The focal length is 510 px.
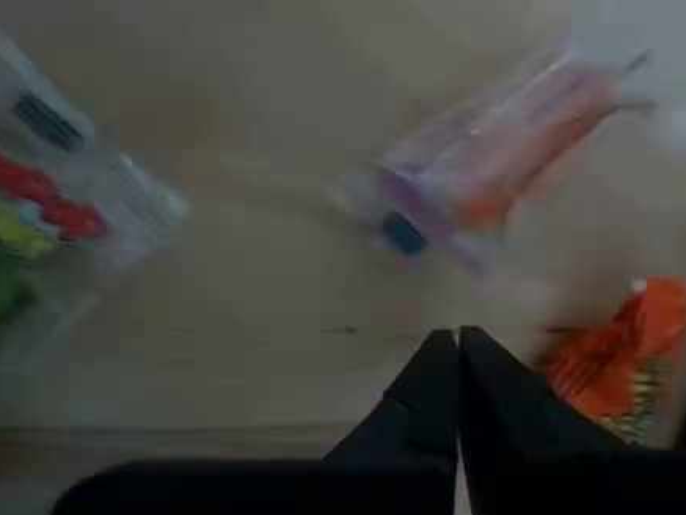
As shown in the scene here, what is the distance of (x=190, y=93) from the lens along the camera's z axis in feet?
0.28

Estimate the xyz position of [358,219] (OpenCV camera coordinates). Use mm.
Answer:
(3, -7, 100)

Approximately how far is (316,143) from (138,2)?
34 millimetres

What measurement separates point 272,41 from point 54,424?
7.3cm

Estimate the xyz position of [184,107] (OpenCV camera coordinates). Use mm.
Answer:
(-25, -24, 85)

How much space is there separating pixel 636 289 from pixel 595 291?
1.6cm

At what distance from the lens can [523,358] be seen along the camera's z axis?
12.5 centimetres

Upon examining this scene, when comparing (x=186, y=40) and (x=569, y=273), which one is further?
(x=569, y=273)

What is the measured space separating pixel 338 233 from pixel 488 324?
0.148ft

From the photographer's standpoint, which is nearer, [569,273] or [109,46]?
[109,46]

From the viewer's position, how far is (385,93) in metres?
0.10

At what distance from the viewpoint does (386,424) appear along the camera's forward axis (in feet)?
0.21

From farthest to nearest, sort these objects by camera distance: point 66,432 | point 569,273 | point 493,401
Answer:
point 569,273 → point 66,432 → point 493,401

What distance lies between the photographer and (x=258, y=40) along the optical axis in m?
0.09

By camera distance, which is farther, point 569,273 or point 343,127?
point 569,273

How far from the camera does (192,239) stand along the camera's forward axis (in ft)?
0.30

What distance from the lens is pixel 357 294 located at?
10.4cm

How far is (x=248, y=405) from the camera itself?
0.331 feet

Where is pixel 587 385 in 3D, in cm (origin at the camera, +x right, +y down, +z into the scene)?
(6.4, 3.3, 12.6)

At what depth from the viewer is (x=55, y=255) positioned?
83 mm

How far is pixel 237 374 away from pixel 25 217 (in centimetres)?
4.3

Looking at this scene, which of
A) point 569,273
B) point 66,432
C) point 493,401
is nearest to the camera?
point 493,401

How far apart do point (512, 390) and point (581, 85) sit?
7.8cm
